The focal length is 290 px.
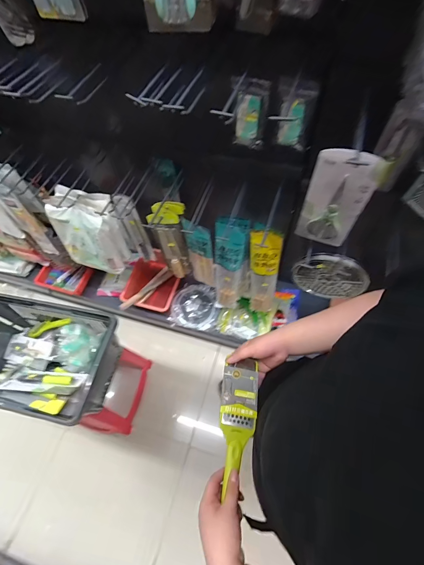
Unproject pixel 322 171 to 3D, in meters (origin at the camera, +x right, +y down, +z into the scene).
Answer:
(0.229, -0.229, 0.603)

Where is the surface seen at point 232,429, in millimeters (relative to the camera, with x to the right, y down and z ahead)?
(38, 276, 548)

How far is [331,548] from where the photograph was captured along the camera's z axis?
0.369 metres

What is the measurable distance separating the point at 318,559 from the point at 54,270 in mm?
1651

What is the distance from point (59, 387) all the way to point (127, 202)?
1.994 feet

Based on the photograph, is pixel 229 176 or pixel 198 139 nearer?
pixel 198 139

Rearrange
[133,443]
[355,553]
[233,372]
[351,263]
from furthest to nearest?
[133,443], [351,263], [233,372], [355,553]

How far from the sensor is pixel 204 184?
1236 millimetres

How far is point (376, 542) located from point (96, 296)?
1597 mm

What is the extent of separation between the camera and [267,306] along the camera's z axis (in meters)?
1.215

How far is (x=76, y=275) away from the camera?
164.8 centimetres

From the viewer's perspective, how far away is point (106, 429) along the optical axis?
129.8cm

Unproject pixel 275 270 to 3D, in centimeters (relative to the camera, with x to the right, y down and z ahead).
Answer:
(21.8, -4.1, 99.2)

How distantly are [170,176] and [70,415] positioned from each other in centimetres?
86.0

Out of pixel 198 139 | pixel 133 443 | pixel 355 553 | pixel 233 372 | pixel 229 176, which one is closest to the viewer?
pixel 355 553

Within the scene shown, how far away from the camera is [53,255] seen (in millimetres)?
1348

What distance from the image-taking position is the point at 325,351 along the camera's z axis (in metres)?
0.570

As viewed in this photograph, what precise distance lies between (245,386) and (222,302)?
64.9 cm

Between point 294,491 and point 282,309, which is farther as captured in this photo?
point 282,309

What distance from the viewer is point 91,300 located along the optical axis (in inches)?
65.68

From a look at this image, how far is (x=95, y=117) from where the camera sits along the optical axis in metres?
1.062

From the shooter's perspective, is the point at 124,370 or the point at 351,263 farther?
the point at 124,370

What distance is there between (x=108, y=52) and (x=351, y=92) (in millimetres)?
649
